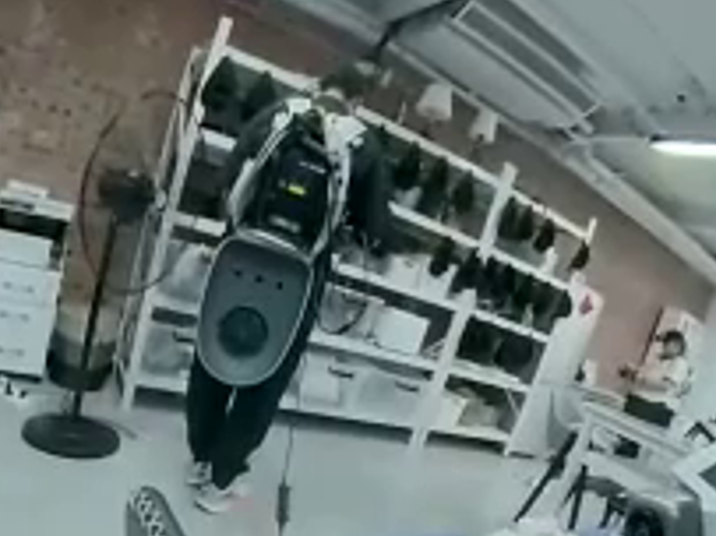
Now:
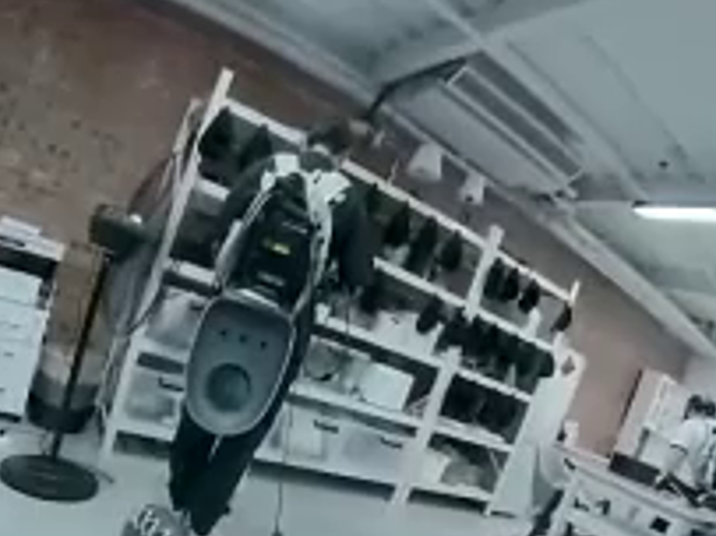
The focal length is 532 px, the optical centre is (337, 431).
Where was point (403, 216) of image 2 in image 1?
[414, 157]
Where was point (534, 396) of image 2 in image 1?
[551, 336]
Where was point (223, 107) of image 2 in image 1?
[224, 56]
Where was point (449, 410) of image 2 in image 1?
[466, 352]
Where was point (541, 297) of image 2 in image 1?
[557, 236]
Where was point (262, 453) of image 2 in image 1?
[282, 401]
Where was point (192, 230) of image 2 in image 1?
[199, 182]
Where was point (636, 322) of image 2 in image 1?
[657, 259]
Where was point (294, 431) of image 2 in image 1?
[310, 379]
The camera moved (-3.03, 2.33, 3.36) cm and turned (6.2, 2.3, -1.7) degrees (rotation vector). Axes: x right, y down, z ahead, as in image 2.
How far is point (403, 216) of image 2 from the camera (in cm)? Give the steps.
In image 1: (414, 157)
Lens distortion: too large to triangulate
Depth by eye ≈ 319.1 cm
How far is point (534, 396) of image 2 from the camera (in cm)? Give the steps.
In image 1: (551, 336)
Lens distortion: too large to triangulate
Depth by eye ≈ 423.0 cm
